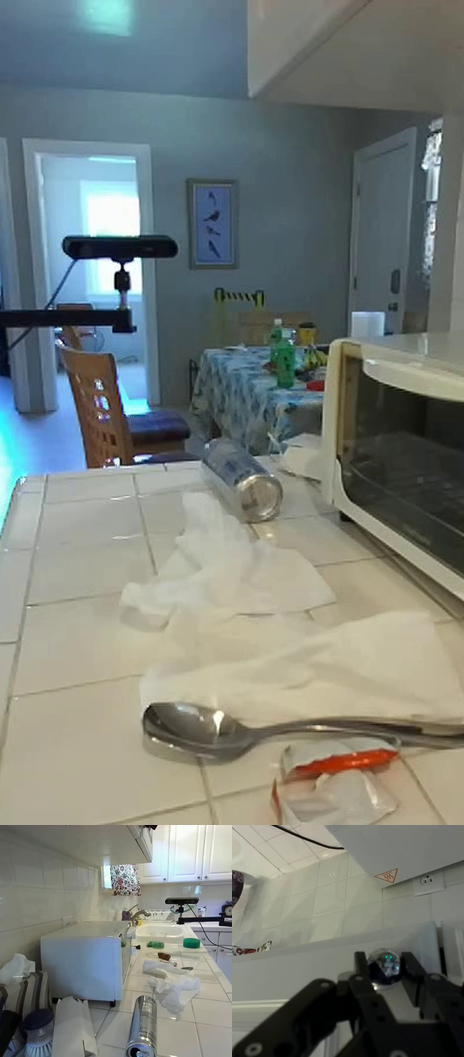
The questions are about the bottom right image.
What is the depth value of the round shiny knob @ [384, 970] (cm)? Relative to the camera, the round shiny knob @ [384, 970] sits at a depth of 17.1 centimeters.
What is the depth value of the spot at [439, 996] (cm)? Relative to the camera, the spot at [439, 996] sits at a depth of 10.4 centimeters.
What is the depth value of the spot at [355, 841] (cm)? Relative to the camera, the spot at [355, 841] sits at a depth of 47.3 centimeters.
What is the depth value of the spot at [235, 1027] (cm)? Relative to the camera, the spot at [235, 1027] sits at a depth of 23.7 centimeters.
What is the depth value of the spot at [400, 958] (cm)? Relative to the camera, the spot at [400, 958] sits at a depth of 17.2 centimeters.
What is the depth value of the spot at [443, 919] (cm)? Relative to the camera, the spot at [443, 919] sits at a depth of 52.6 centimeters.
